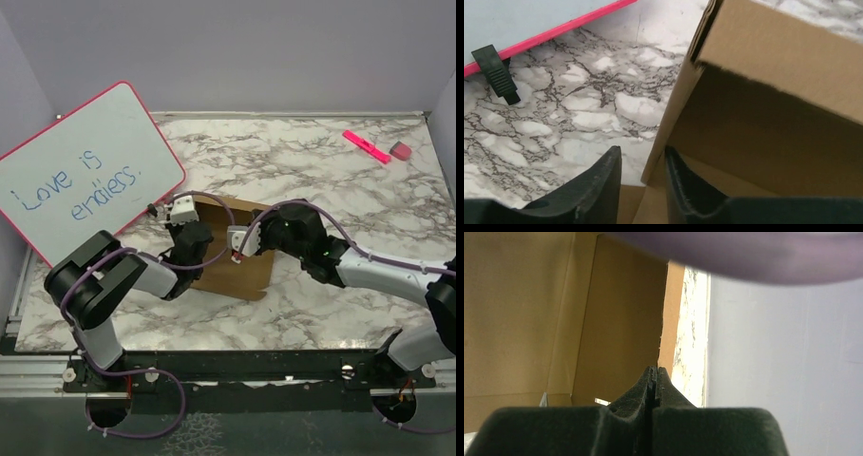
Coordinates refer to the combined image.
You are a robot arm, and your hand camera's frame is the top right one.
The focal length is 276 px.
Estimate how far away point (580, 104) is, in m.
0.20
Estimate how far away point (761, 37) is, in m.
0.08
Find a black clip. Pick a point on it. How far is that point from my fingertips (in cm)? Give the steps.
Where the fingertips would meet: pixel (642, 152), depth ≈ 14.9 cm
Black clip: pixel (496, 74), depth ≈ 16.9 cm
Forward = object depth - fingertip depth = 16.9 - 14.9 = 2.0 cm
Right of the fingertips ≈ -9.1 cm
Down from the fingertips ≈ -4.5 cm
Distance = √(forward² + right² + down²) = √(2.0² + (-9.1)² + (-4.5)²) = 10.3 cm
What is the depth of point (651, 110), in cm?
20.6
